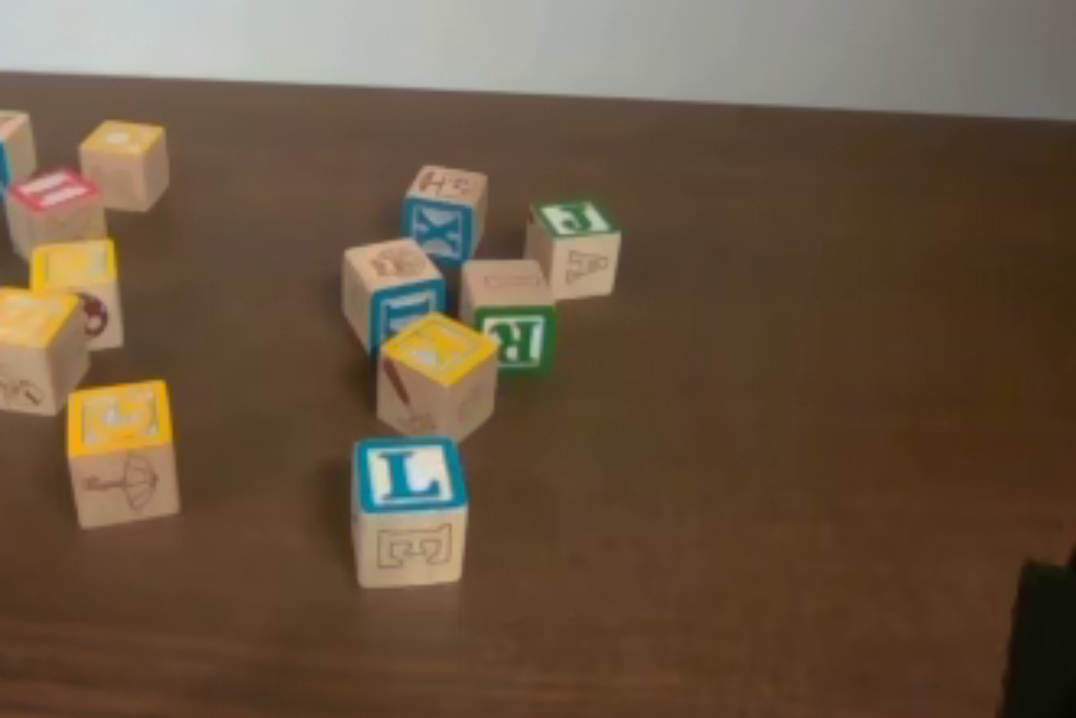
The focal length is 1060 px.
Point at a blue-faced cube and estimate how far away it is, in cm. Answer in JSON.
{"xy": [394, 290], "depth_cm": 40.0}
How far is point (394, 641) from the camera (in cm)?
29.3
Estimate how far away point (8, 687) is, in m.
0.279
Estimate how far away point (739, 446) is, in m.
0.371
